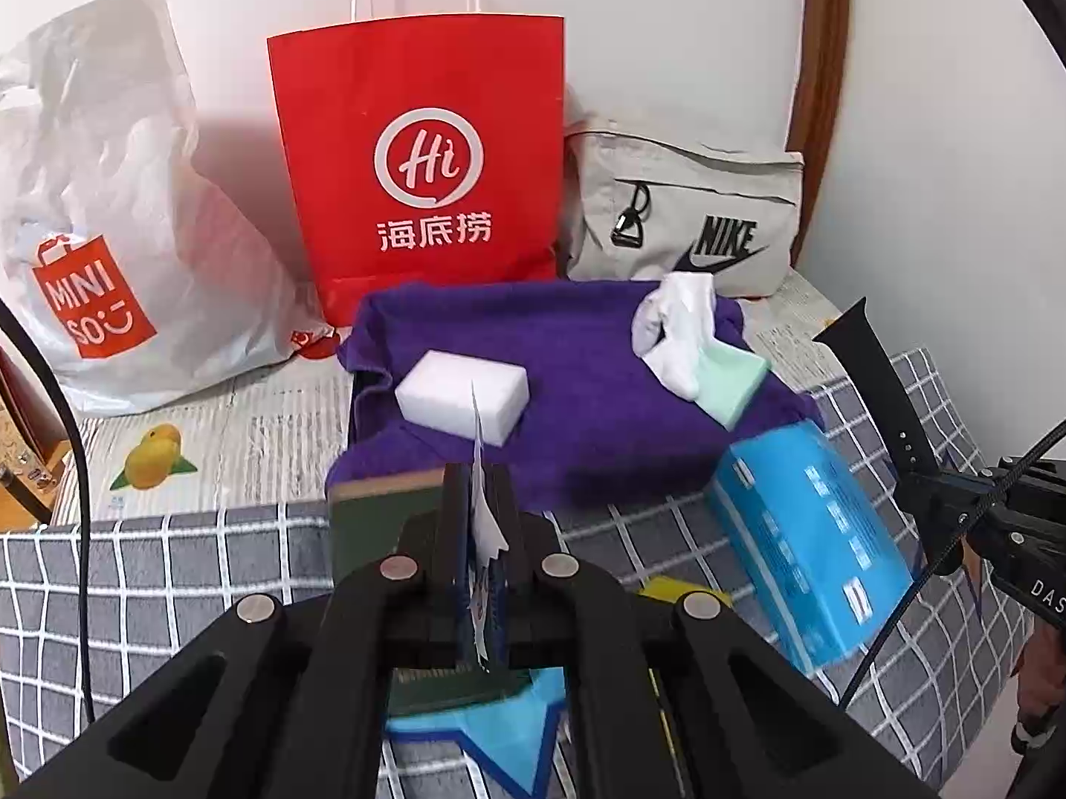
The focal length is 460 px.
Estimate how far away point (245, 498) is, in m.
0.284
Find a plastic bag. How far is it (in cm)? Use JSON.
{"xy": [144, 282], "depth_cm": 25.0}
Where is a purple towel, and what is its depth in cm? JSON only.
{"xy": [602, 433], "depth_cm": 32.3}
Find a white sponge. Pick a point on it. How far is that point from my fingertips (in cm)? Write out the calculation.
Where the fingertips would meet: pixel (472, 479), depth ≈ 13.1 cm
White sponge: pixel (437, 393), depth ≈ 31.1 cm
Forward = object depth − fingertip depth = 31.1 − 13.1 = 18.0 cm
Right of the fingertips ≈ -2.4 cm
Down from the fingertips ≈ -1.2 cm
Distance = √(forward² + right² + down²) = √(18.0² + (-2.4)² + (-1.2)²) = 18.2 cm
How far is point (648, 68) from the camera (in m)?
0.451
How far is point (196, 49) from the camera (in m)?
0.311
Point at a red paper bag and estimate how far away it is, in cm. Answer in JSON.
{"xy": [421, 128], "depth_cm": 31.7}
